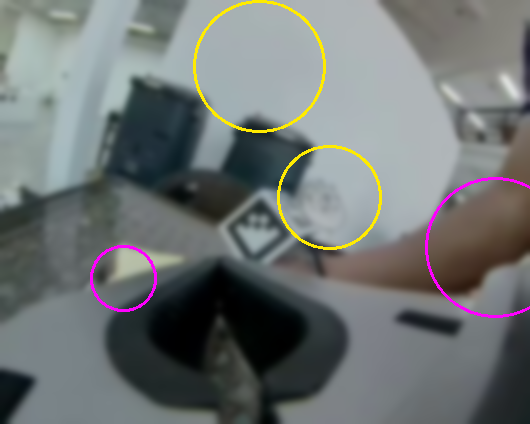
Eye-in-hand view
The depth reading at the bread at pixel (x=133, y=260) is 271 mm.
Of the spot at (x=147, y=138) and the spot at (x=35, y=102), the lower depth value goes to the spot at (x=147, y=138).
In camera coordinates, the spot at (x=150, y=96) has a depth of 963 mm.
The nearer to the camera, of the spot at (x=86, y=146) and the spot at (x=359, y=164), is the spot at (x=86, y=146).
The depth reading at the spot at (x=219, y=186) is 977 mm.
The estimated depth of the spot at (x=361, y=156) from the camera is 2096 mm.
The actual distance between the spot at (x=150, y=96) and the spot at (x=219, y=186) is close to 770 mm.
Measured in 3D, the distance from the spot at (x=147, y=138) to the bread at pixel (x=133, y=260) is 1105 mm.
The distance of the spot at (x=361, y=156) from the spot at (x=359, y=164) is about 85 mm.
